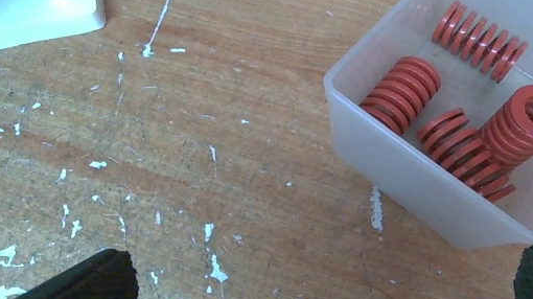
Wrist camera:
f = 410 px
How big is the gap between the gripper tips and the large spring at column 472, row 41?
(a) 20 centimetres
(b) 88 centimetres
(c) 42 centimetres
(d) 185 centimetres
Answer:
a
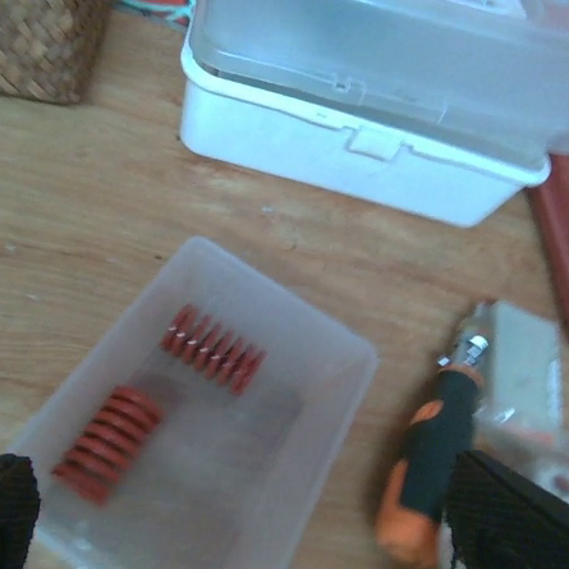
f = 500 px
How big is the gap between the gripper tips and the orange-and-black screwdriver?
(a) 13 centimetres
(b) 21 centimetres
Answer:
b
